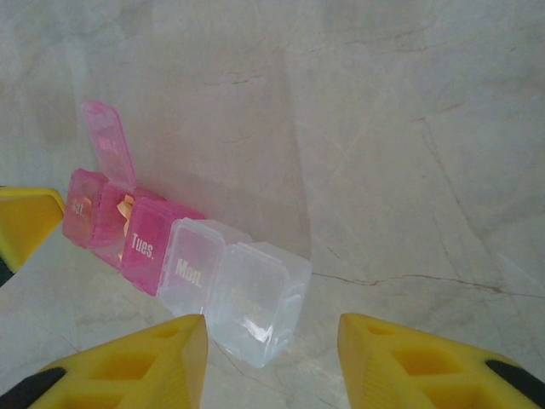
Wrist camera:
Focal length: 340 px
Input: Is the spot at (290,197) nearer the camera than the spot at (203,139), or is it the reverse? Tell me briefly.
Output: Should be the spot at (290,197).
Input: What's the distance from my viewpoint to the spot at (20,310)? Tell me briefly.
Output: It's 10.3 inches away.
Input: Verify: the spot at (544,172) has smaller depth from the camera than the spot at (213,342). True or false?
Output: true
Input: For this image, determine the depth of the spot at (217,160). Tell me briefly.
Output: It's roughly 6.2 inches from the lens.
